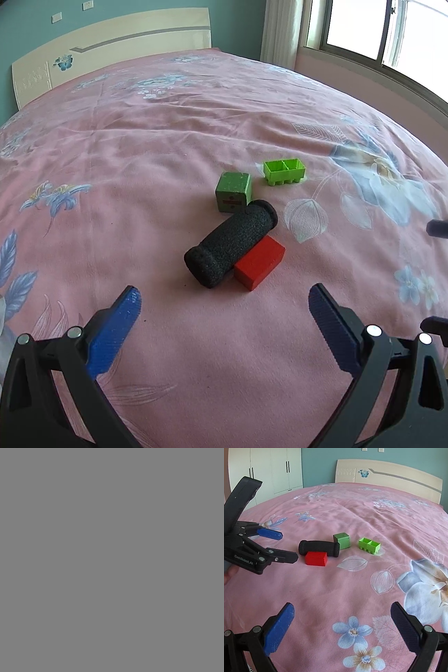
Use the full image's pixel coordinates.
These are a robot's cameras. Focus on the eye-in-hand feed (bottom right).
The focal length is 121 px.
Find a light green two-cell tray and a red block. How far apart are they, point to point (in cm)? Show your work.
Light green two-cell tray: at (369, 546), depth ≈ 24.5 cm
Red block: at (316, 558), depth ≈ 22.4 cm
Difference across the image ≈ 10.9 cm
Depth difference = 24.5 - 22.4 = 2.1 cm
Distance = √(difference across the image² + depth difference²) = √(10.9² + 2.1²) = 11.1 cm
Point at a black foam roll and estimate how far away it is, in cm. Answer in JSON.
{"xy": [319, 547], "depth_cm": 23.6}
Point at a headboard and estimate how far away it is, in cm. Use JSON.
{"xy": [391, 475], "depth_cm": 129.8}
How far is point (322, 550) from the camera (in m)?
0.236
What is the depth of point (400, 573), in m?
0.206
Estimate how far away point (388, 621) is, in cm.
14.4
